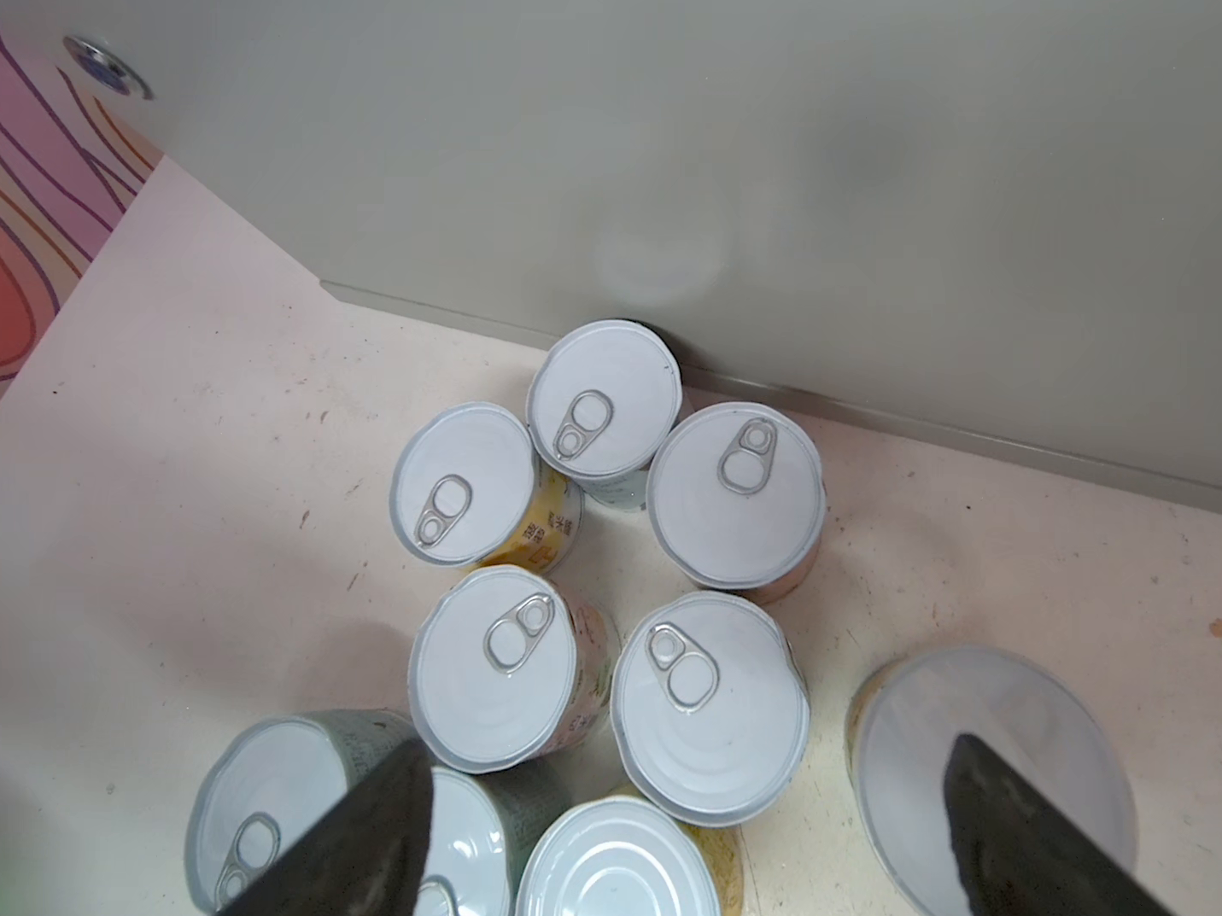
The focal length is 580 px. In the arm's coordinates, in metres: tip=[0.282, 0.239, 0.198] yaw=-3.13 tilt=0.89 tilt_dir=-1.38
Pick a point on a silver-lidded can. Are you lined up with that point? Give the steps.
Silver-lidded can: pixel (709, 704)
Where the gripper would land if it went straight down: (749, 729)
Error right in the image ~ -0.014 m
Error up in the image ~ 0.007 m
Image right, in the arm's axes = (cos(yaw), sin(yaw)) = (cos(-3.13), sin(-3.13)) = (-1.000, -0.012)
Image up, in the arm's axes = (-sin(yaw), cos(yaw)) = (0.012, -1.000)
Move = error right * image right + error up * image up = -0.014 * (-1.000, -0.012) + 0.007 * (0.012, -1.000) = (0.014, -0.007) m
New position = tip + move = (0.282, 0.239) + (0.014, -0.007) = (0.296, 0.232) m
Distance to move = sqrt(0.014**2 + (-0.007)**2) = 0.016 m
Lined up (within 0.02 m)? 0.016 < 0.02, so yes
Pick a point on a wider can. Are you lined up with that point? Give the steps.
Wider can: pixel (516, 647)
Where the gripper would land if it went straight down: (749, 729)
Error right in the image ~ -0.095 m
Error up in the image ~ 0.028 m
Image right, in the arm's axes = (cos(yaw), sin(yaw)) = (cos(-3.13), sin(-3.13)) = (-1.000, -0.012)
Image up, in the arm's axes = (-sin(yaw), cos(yaw)) = (0.012, -1.000)
Move = error right * image right + error up * image up = -0.095 * (-1.000, -0.012) + 0.028 * (0.012, -1.000) = (0.095, -0.027) m
New position = tip + move = (0.282, 0.239) + (0.095, -0.027) = (0.377, 0.212) m
Distance to move = sqrt(0.095**2 + (-0.027)**2) = 0.099 m
Lined up (within 0.02 m)? 0.099 >= 0.02, so no
